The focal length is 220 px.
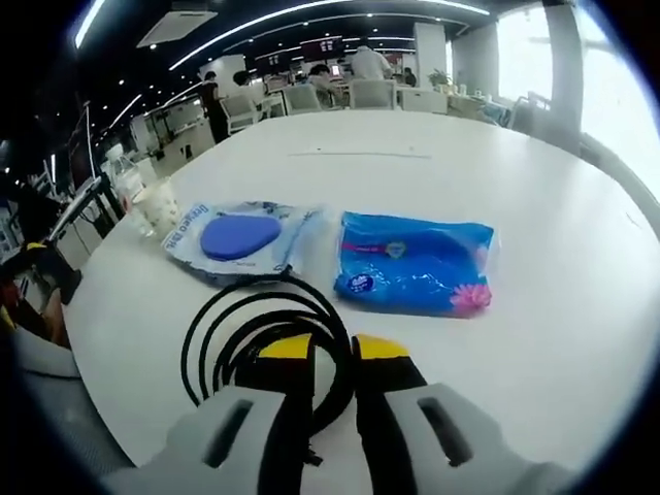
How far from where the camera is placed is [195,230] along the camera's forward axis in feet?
0.841

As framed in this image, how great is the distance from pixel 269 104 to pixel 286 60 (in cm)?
80.7

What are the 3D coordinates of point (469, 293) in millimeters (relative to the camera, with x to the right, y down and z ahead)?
(106, 39, 143)

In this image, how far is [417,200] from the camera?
10.43 inches

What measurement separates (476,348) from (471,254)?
0.077m

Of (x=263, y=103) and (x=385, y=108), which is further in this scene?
(x=263, y=103)

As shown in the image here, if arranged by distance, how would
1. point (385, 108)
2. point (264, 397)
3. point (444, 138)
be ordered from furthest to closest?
point (385, 108), point (444, 138), point (264, 397)

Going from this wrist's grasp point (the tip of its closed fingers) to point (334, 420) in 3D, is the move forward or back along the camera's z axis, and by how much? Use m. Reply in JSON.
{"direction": "back", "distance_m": 0.032}

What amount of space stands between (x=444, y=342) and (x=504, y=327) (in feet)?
0.189

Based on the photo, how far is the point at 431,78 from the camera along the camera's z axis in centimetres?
232.4

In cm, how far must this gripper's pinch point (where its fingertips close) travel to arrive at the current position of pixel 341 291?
4.3

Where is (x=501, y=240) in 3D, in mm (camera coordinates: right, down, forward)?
(190, -2, 193)

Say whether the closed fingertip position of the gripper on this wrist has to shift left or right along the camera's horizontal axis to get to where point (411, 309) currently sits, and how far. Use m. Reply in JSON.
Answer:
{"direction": "right", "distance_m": 0.049}

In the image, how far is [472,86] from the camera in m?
2.943

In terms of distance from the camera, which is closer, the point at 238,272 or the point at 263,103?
the point at 238,272

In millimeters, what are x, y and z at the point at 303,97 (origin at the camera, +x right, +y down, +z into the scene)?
(-332, -1619, 2020)

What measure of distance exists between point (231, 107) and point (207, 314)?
117.03 inches

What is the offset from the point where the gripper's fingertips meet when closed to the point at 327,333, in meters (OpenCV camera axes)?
(-0.015, 0.007, 0.012)

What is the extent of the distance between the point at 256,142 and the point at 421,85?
5.263m

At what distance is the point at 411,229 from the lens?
0.564 feet

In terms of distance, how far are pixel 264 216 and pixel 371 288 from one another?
0.564 feet

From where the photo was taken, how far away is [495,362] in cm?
10.7

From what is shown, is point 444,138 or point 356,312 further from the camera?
point 444,138

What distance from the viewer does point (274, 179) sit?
35.9 centimetres

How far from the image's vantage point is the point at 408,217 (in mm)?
242

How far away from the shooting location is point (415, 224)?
0.566 ft

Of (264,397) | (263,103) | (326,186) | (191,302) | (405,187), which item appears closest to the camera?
(264,397)
